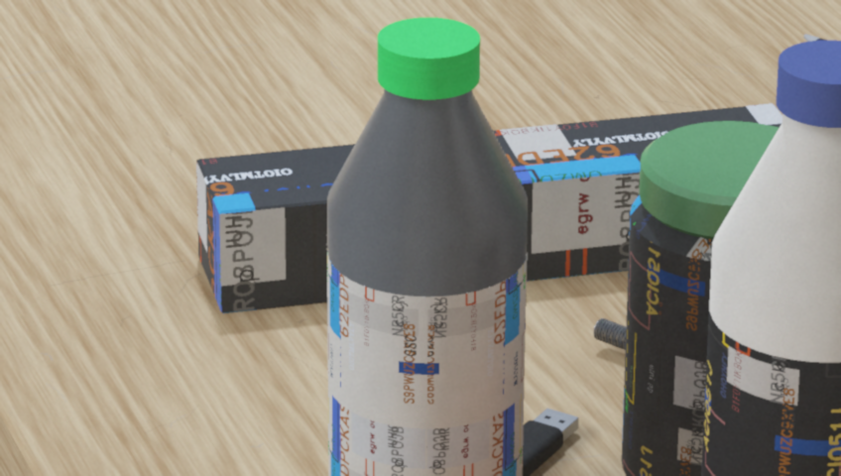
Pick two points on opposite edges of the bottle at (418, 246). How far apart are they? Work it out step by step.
Actual size ≈ 5.9 cm
Edges: (327, 246), (526, 246)
Size in pixels = 526 - 327 = 199 px
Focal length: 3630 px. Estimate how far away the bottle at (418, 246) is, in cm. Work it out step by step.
Distance = focal length * actual size / size in pixels = 3630 * 5.9 / 199 = 107.6 cm
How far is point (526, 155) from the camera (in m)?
1.293
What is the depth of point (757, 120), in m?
1.321
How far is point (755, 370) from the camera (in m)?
1.011
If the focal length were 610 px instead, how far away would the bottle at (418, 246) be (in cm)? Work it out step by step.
Distance = focal length * actual size / size in pixels = 610 * 5.9 / 199 = 18.1 cm
